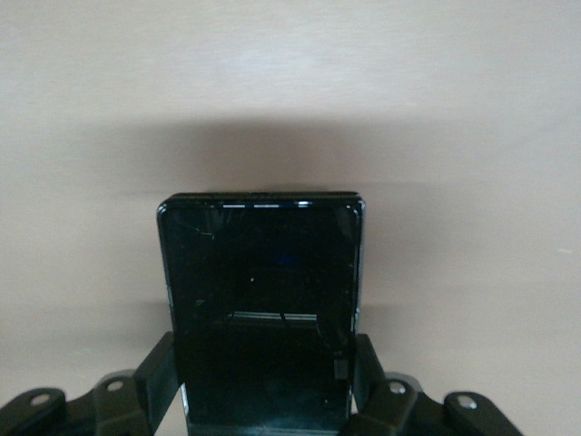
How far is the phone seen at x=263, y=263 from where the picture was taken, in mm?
126
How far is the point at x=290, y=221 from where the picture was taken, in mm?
121
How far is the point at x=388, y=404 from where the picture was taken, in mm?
101
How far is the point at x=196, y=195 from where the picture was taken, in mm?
126
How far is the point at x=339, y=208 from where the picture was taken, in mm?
119
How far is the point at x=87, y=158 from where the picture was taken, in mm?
152
